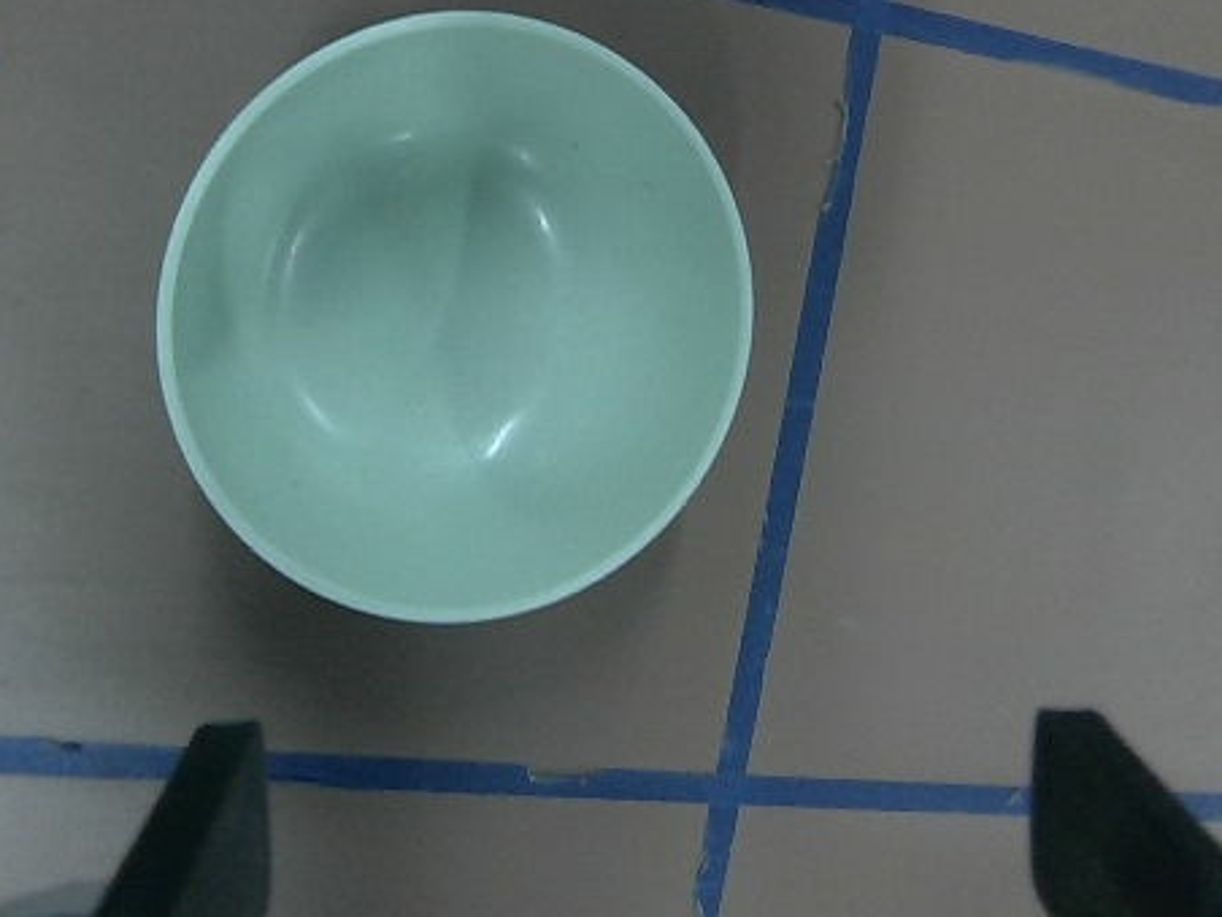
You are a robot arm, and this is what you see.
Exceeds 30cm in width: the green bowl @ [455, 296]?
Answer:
No.
